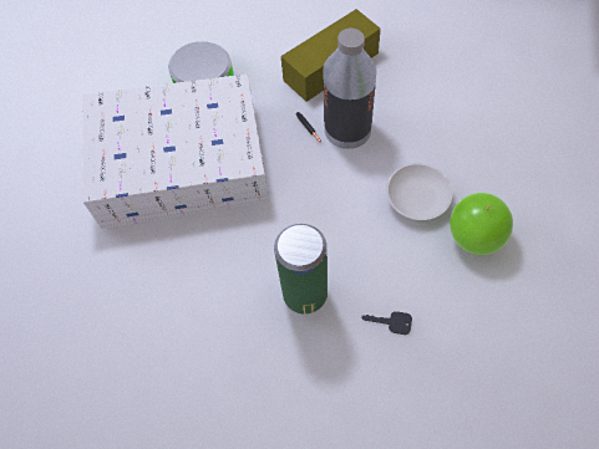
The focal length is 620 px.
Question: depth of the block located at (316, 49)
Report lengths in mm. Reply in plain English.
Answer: Depth: 856 mm.

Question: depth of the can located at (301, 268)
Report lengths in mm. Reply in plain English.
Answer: Depth: 614 mm.

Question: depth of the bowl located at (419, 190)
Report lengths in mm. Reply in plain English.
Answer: Depth: 797 mm.

